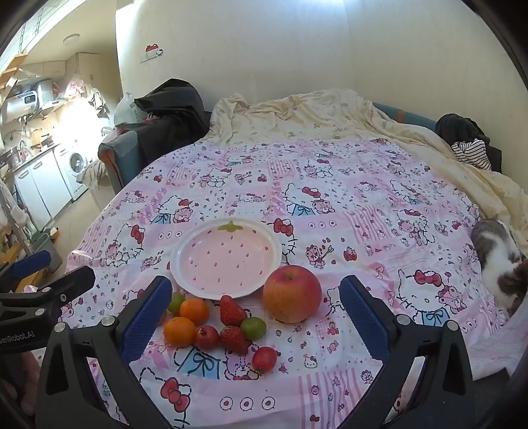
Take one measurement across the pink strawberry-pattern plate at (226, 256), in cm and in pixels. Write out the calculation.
Physical size ≈ 19.6 cm
Edges: (170, 264), (281, 252)
Apparent size = √((281 − 170)² + (264 − 252)²) = 112 px
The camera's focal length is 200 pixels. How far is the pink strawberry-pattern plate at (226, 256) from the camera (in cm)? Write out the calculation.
Depth = focal length × physical size ÷ apparent size = 200 × 19.6 ÷ 112 = 35.0 cm
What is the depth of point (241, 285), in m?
0.32
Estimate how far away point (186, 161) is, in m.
0.70
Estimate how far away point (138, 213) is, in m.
0.45
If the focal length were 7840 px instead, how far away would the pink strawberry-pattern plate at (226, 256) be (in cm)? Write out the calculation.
Depth = focal length × physical size ÷ apparent size = 7840 × 19.6 ÷ 112 = 1372.0 cm
